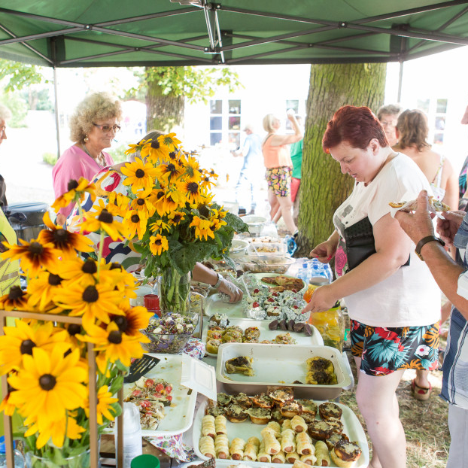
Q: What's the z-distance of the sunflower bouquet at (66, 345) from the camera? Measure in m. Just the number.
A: 0.815
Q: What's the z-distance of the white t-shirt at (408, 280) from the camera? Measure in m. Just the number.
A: 1.781
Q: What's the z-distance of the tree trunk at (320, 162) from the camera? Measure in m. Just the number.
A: 4.311
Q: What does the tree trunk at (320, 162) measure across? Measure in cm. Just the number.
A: 52.1
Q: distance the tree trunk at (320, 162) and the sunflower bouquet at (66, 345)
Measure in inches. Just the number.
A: 149.8
